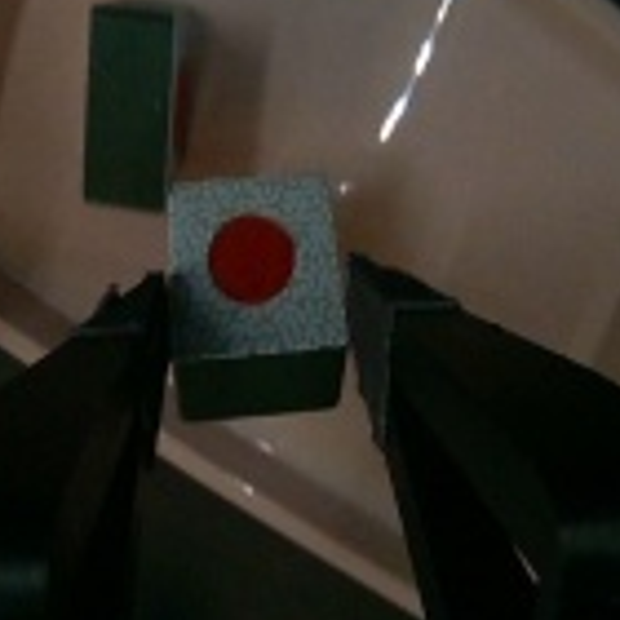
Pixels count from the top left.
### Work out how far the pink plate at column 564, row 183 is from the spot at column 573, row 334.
3.6 centimetres

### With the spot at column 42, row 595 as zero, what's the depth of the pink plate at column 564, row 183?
14.4 centimetres

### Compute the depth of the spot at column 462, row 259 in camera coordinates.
21.6 centimetres

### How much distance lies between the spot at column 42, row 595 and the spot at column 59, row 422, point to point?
2.1 centimetres

